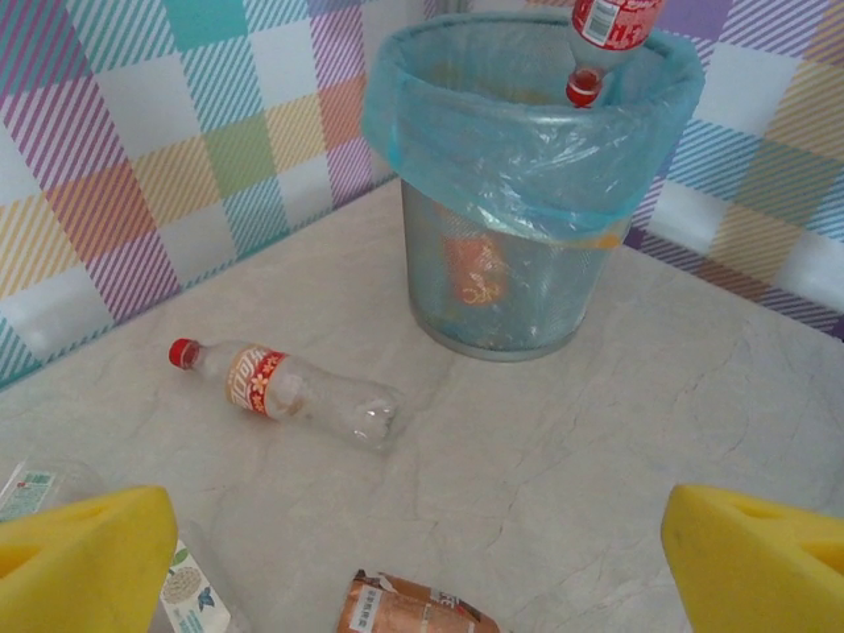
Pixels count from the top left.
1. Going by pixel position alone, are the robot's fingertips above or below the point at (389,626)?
above
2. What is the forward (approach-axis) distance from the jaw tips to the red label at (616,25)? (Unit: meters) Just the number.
0.344
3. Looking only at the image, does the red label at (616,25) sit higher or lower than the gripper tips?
higher
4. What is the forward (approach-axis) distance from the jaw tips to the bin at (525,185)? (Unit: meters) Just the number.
0.306
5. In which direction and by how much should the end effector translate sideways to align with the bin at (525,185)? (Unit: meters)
right: 0.079
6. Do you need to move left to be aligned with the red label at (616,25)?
no
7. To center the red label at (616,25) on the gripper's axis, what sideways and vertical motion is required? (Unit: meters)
right: 0.141 and up: 0.099
